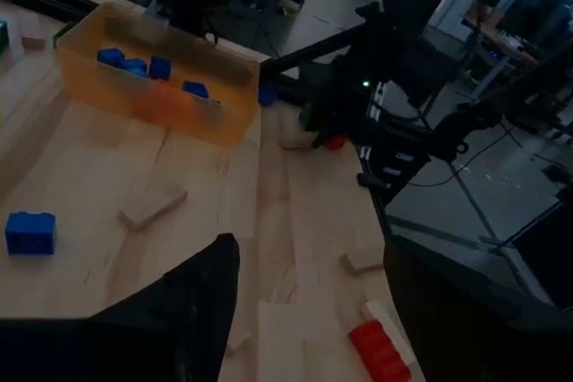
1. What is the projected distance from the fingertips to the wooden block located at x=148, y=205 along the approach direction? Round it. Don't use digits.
Twenty-four centimetres
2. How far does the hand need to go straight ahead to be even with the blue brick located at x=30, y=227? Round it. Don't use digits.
Fifteen centimetres
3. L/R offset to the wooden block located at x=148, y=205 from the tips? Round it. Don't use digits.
Sixteen centimetres to the left
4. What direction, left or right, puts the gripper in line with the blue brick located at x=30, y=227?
Left
